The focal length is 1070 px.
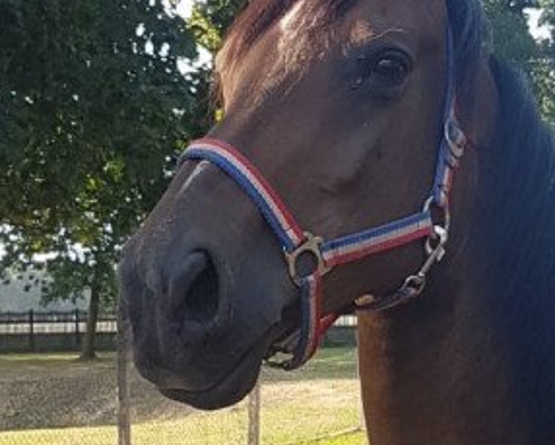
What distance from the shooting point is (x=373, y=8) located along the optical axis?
68.5 inches

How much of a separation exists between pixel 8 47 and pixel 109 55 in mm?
653

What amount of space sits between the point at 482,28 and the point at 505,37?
643 inches

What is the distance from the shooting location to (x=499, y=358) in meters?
1.79

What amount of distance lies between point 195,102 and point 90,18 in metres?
1.10

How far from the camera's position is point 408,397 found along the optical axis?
178 cm

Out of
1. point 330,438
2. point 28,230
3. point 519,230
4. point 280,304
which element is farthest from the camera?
point 330,438

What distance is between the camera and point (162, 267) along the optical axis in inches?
57.2

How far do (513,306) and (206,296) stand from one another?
1.94 feet

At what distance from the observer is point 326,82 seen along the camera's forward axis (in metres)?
1.68

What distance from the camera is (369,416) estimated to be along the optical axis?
6.06 feet

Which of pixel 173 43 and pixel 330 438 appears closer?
pixel 173 43

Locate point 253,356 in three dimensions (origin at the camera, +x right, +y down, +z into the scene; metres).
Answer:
(-0.03, 0.19, 1.52)

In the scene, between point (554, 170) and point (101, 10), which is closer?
point (554, 170)

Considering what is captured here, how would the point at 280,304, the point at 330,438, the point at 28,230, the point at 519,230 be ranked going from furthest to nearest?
the point at 330,438
the point at 28,230
the point at 519,230
the point at 280,304

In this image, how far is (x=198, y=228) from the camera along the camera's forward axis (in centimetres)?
150

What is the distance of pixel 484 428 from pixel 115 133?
20.1ft

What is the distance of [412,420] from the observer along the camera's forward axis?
178 centimetres

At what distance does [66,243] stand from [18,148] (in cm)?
581

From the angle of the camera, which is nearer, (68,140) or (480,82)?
(480,82)

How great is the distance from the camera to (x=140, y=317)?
145cm

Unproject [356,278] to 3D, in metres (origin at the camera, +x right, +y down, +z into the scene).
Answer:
(0.12, 0.09, 1.65)

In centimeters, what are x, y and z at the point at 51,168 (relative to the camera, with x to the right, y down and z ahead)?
(-171, -41, 832)
